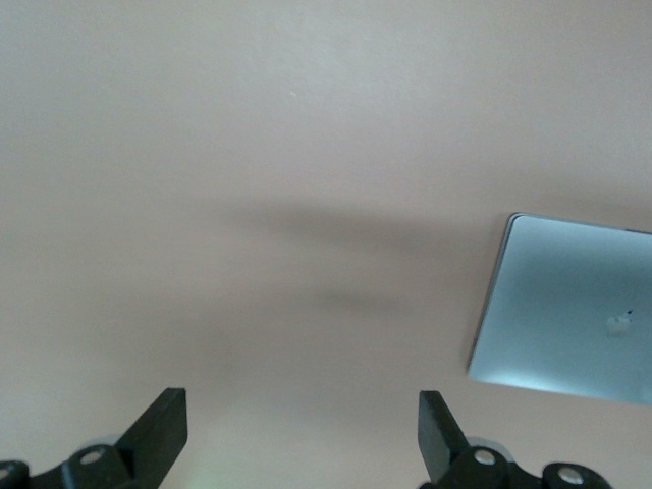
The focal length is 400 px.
Q1. How far off is the point at <167, 182> from whoever took this picture? Give it in centimeters. A rough figure will do.
A1. 43

Q2. Tell me how far into the scene the point at <390, 169> sits, measured from the camera. Give it in centimeters. A rough figure will do.
A2. 42

Q3. Tell me how far into the scene the point at <211, 68> sits, measured from the camera. Give it in centimeters. A rough figure will do.
A3. 40

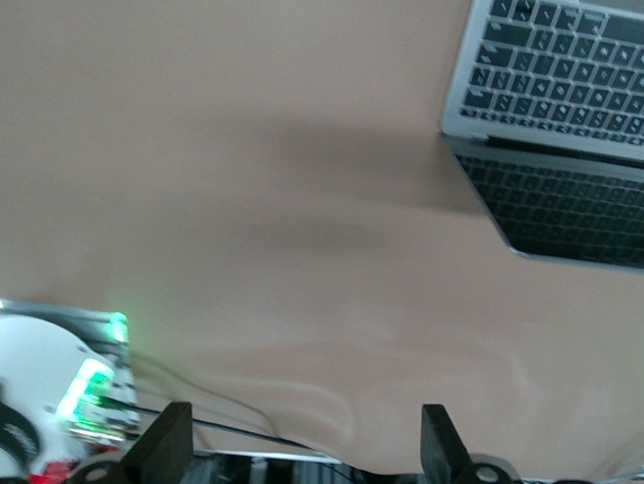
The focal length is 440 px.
Q4. How far off is the point at <471, 43> from whoever took this picture? Give it in centimeters. A rough figure will do.
A4. 37

Q5. Tell me how far into the scene the point at <452, 172> sits, measured from the camera. Give it in centimeters. A rough figure will do.
A5. 43

Q6. Tell me how far into the scene the point at <484, 190> sits, measured from the camera. Give it in centimeters. A rough figure will do.
A6. 31

